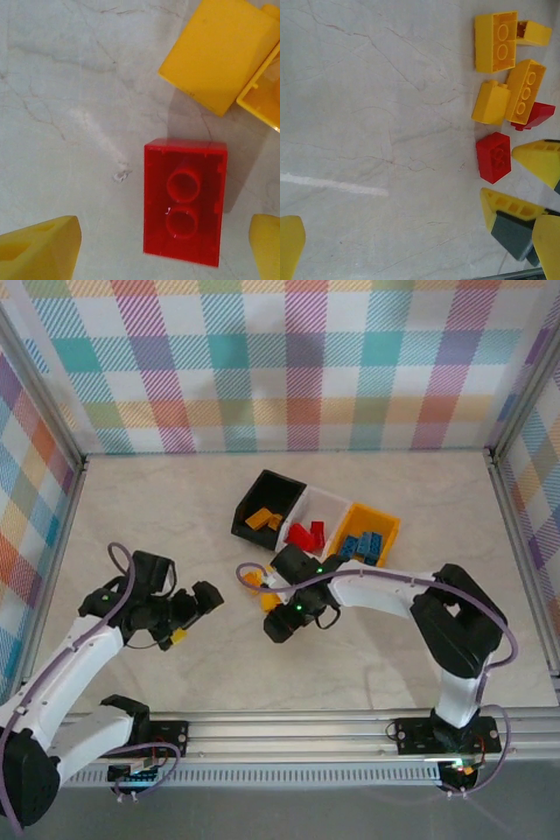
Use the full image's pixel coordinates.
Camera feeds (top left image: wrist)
Q1. Where is the red brick located at column 185, row 201 vertically relative to where my hand is pointing, in the wrist camera image (cm)?
A1. 1.1 up

Q2. My fingers vs the red brick located at column 185, row 201: how far apart, left to right (cm)?
A2. 0.8 to the right

Q3. Please tell me the depth of the red brick located at column 185, row 201 as seen from the camera. Report lengths in cm. Digits only.
A3. 9.1

